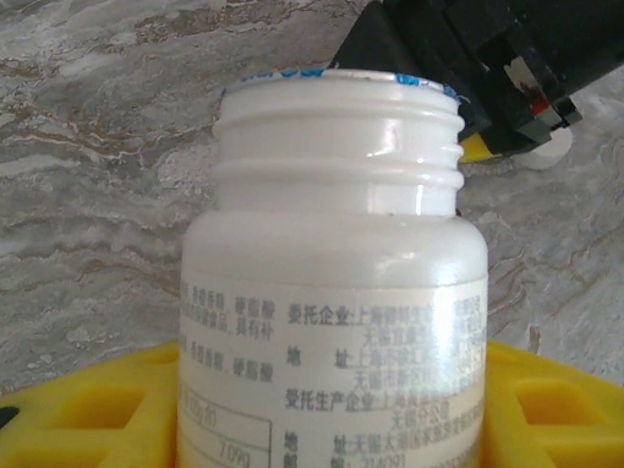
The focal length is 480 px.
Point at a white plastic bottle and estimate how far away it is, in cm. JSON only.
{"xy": [334, 268], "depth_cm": 5.4}
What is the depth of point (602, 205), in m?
0.29
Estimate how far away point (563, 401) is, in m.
0.07
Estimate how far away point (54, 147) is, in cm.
27.5
